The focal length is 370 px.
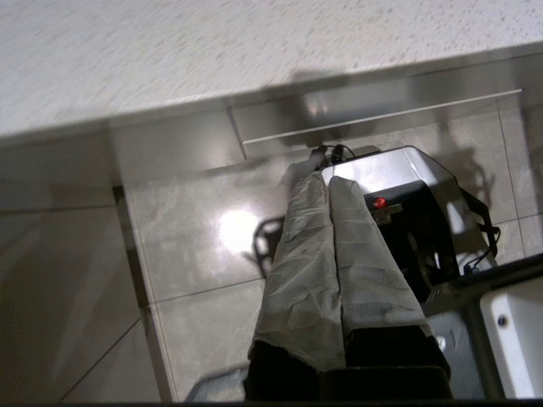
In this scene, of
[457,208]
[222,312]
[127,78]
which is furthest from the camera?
[222,312]

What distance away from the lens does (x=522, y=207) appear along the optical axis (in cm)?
110.3

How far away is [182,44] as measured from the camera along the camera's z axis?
0.293 meters

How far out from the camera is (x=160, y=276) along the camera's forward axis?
1.124 metres

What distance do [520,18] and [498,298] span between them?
0.245 metres

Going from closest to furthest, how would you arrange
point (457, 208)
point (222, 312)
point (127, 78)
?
point (127, 78)
point (457, 208)
point (222, 312)

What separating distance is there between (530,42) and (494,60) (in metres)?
0.034

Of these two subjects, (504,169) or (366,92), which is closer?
(366,92)

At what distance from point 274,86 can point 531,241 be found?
1177 millimetres

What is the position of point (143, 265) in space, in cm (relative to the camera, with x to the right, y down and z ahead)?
(-37.5, 18.3, 111.5)

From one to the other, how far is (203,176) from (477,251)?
0.763 metres

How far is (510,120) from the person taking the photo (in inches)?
42.37

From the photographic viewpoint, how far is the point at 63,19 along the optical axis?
0.957 feet

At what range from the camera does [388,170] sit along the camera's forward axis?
34.46 inches

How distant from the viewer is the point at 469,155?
42.42 inches

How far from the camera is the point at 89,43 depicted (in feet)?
0.960

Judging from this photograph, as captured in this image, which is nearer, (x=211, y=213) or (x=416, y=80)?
(x=416, y=80)

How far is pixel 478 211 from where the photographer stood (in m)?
0.917

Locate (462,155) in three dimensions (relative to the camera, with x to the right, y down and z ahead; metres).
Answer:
(0.575, -0.145, 1.077)

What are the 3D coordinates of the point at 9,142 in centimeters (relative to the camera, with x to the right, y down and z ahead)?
(-21.0, -4.9, 30.9)

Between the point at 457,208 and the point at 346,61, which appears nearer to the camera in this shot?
the point at 346,61

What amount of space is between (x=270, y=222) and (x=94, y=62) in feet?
2.786

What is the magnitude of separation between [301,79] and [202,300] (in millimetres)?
953
